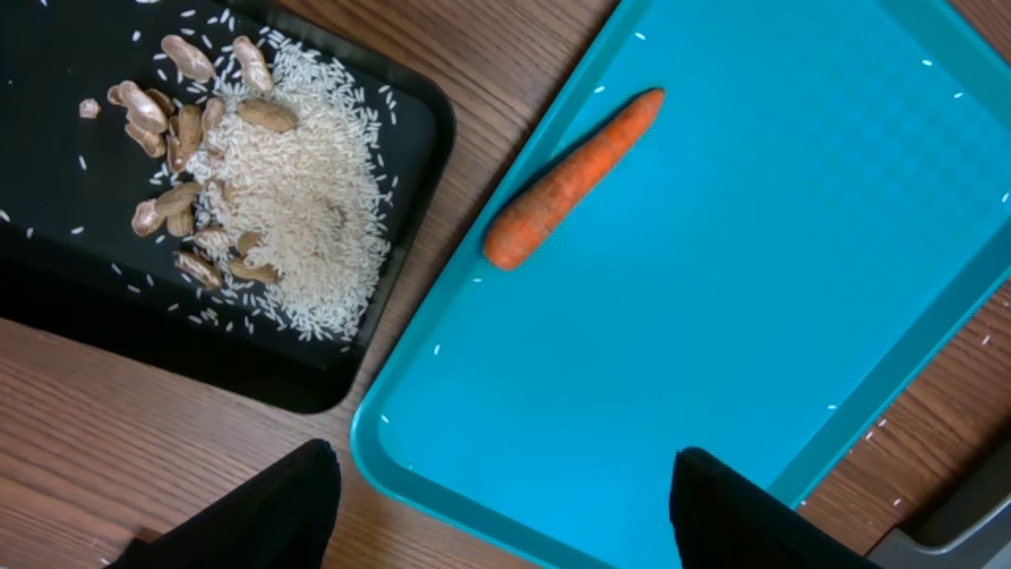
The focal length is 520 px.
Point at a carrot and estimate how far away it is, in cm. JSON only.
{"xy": [525, 223], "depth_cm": 27.0}
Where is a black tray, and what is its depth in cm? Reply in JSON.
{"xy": [71, 54], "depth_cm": 24.9}
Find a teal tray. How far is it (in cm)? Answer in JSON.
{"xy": [743, 294], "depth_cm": 32.4}
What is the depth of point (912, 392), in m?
0.364
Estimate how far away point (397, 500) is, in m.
0.325
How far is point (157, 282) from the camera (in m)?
0.285
